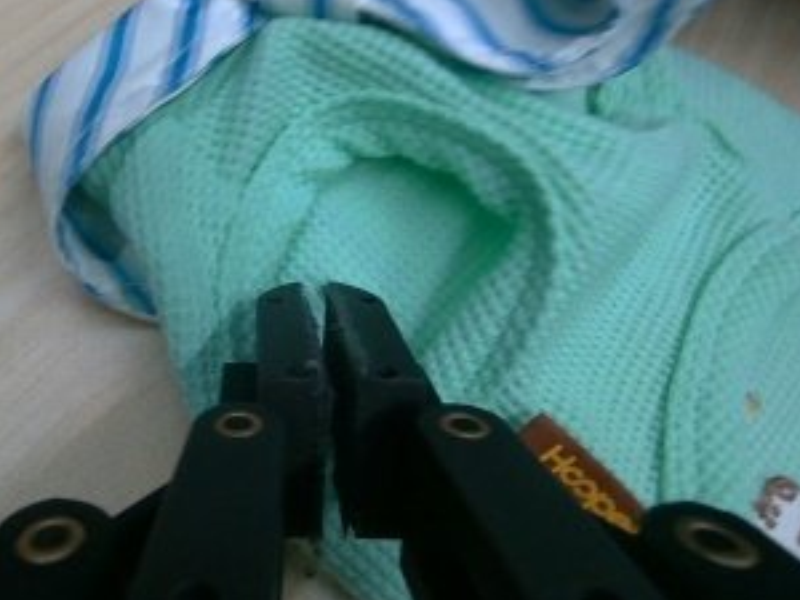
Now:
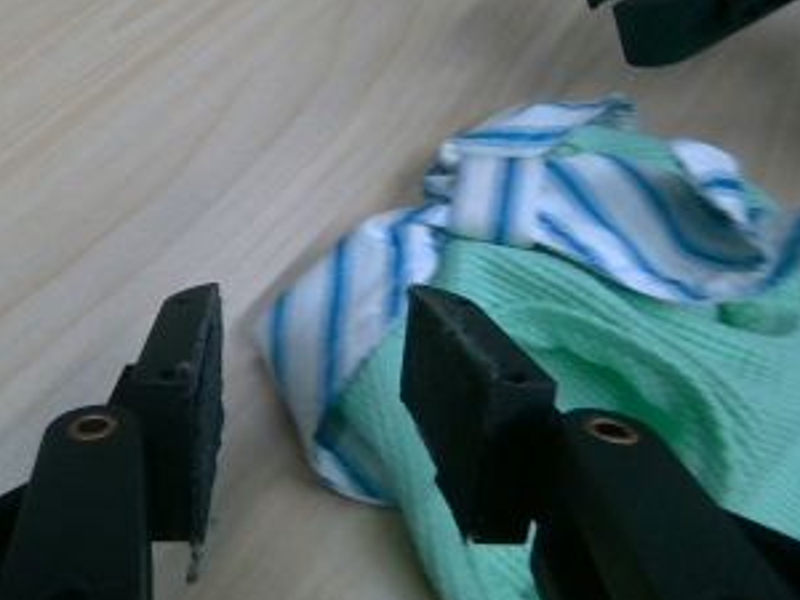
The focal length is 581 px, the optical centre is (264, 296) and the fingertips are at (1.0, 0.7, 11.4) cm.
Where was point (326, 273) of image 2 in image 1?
[103, 45]
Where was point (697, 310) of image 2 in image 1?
[538, 85]
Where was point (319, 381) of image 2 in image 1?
[68, 156]
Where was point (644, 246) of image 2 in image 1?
[489, 16]
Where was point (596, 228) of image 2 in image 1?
out of view
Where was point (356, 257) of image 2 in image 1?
[140, 27]
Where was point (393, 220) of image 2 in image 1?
out of view
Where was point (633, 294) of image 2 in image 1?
[465, 68]
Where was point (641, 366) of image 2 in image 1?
[473, 156]
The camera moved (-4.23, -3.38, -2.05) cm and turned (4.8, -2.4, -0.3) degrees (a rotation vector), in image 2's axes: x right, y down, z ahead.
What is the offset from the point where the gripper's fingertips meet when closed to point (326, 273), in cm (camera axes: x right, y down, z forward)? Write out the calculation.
In image 1: (103, 45)
Lens distortion: small
Corrected for the turn = (103, 45) rotated by (-4.8, 2.4, 0.3) degrees = (135, 102)
Disparity in x = 135 − 326 = -191 px
Pixels from centre = 135 − 264 = -129 px
Depth = (focal length × move right − pixels from centre × move ahead) / disparity = (581 × (-4.23) − (-129) × (-2.05)) / (-191) = (-2457.63 − 264.45) / (-191) = -2722.08 / (-191) = 14.3 cm
Right of the camera = (x − centre x) × depth / focal length = (326 − 264) × 14.3 / 581 = 1.5 cm
Down from the camera = (y − centre y) × depth / focal length = (273 − 296) × 14.3 / 581 = -0.6 cm
Offset = (right, down, depth) − fingertips = (1.5, -0.6, 14.3) − (1.0, 0.7, 11.4) = (0.5, -1.3, 2.9) cm
Between the fingers? no
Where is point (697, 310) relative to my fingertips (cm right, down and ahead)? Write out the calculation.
In image 1: (538, 85)
Lens distortion: small
Corrected for the turn = (538, 85) rotated by (-4.8, 2.4, 0.3) degrees = (562, 136)
Disparity in y = 136 − 310 = -174 px
Pixels from centre = 136 − 296 = -160 px
Depth = (focal length × move down − pixels from centre × move ahead) / disparity = (581 × (-3.38) − (-160) × (-2.05)) / (-174) = (-1963.78 − 328) / (-174) = -2291.78 / (-174) = 13.2 cm
Right of the camera ≈ 10.0 cm
Down from the camera ≈ 0.3 cm
Offset = (right, down, depth) − fingertips = (10.0, 0.3, 13.2) − (1.0, 0.7, 11.4) = (9.0, -0.4, 1.8) cm
Between the fingers? no
